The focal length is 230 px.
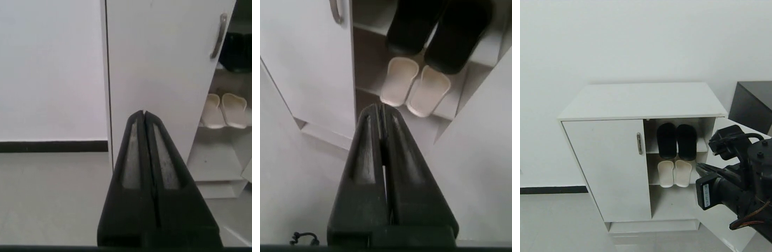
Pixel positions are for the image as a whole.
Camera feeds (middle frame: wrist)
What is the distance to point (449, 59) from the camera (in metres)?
0.449

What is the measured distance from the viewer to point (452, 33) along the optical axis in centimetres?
44.6

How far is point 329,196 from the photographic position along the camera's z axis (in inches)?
34.18

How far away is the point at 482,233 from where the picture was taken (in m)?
0.817

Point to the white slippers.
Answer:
(428, 92)

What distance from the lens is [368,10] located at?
525mm

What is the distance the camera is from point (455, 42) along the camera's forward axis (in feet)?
1.466
